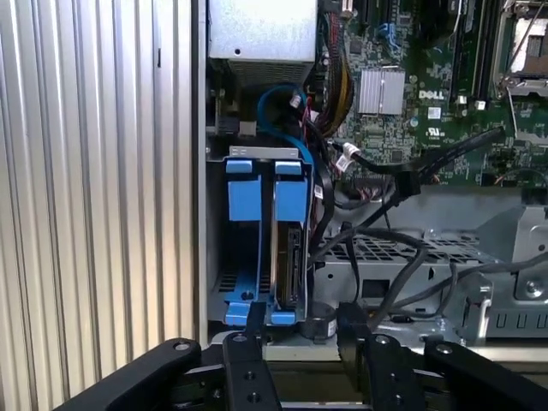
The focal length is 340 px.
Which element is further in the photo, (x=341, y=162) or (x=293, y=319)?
(x=341, y=162)

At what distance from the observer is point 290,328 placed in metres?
0.246

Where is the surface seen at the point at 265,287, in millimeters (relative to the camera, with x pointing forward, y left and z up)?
(268, 7, -62)

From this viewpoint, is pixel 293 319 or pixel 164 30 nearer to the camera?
pixel 293 319

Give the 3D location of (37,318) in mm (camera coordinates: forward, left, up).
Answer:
(389, 276, -128)

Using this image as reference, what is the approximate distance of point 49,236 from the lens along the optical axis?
1.229 feet

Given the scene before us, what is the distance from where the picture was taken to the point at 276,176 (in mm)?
221

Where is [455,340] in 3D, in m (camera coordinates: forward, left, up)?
(0.260, -0.140, -0.102)

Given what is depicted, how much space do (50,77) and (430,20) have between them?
373mm

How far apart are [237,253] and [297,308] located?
142 millimetres

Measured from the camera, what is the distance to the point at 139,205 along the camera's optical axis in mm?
373

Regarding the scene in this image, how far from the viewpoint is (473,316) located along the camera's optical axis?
9.68 inches

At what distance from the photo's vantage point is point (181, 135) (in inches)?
14.34

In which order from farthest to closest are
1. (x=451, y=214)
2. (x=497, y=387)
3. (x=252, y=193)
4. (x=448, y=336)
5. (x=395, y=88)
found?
(x=451, y=214) → (x=395, y=88) → (x=448, y=336) → (x=252, y=193) → (x=497, y=387)

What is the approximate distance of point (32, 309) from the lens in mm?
388

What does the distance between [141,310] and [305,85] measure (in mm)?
309

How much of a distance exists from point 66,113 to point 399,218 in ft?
1.240

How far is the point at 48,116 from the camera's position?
354 millimetres

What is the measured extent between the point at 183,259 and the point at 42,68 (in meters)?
0.249

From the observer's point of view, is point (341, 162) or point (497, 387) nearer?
point (497, 387)

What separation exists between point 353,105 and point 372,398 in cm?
30.5

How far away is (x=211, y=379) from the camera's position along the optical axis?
0.335ft

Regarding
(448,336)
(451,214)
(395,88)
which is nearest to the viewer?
(448,336)
